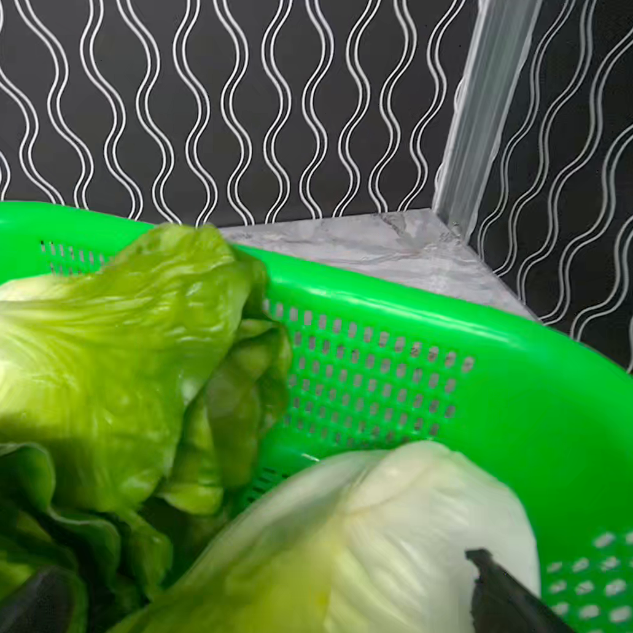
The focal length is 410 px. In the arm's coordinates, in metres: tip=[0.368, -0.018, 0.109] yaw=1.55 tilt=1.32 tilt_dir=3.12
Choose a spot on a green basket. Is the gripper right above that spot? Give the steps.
Green basket: pixel (412, 362)
Going straight down, the gripper lands at: (276, 631)
Offset right in the image ≈ 0.066 m
Offset up in the image ≈ 0.111 m
Image right, in the arm's axes = (cos(yaw), sin(yaw)) = (cos(1.55), sin(1.55)) = (0.021, 1.000)
Image up, in the arm's axes = (-sin(yaw), cos(yaw)) = (-1.000, 0.021)
Move = offset right × image right + offset up × image up = 0.066 × (0.021, 1.000) + 0.111 × (-1.000, 0.021) = (-0.110, 0.068) m
Target = tip + move = (0.368, -0.018) + (-0.110, 0.068) = (0.258, 0.050) m
Distance to move = √((-0.110)² + 0.068²) = 0.129 m
Lined up (within 0.02 m)? 0.129 ≥ 0.02, so no
